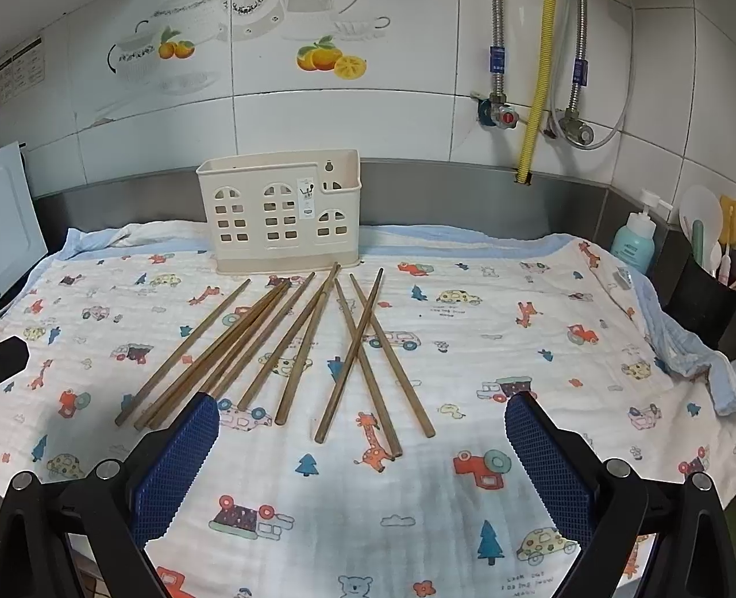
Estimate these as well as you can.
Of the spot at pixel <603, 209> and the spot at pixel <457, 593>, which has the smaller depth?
spot at pixel <457, 593>

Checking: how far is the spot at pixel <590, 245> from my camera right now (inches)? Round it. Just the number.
18

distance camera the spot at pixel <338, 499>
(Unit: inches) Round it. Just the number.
8

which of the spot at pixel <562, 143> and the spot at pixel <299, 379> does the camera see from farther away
spot at pixel <562, 143>

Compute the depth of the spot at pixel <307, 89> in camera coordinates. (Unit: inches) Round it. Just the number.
17

